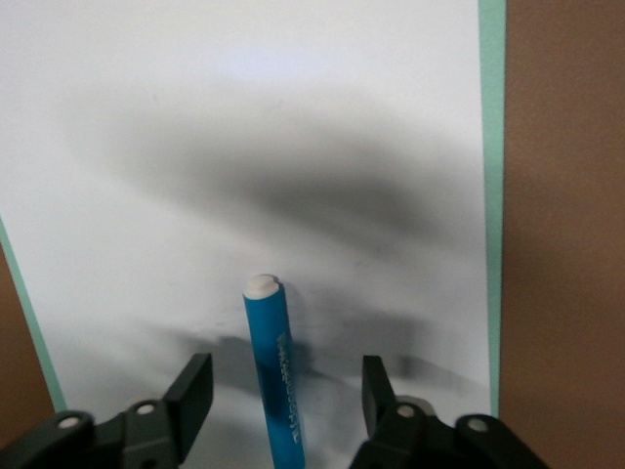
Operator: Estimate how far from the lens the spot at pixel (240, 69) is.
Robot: 0.146 m
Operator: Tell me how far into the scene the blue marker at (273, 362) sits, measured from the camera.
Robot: 0.161 m
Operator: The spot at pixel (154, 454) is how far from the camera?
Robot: 0.086 m
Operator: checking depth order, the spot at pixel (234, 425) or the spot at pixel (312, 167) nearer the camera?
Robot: the spot at pixel (312, 167)
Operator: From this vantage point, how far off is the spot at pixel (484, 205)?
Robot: 0.150 m
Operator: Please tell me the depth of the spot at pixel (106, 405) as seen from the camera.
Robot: 0.192 m
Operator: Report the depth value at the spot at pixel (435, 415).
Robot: 0.167 m
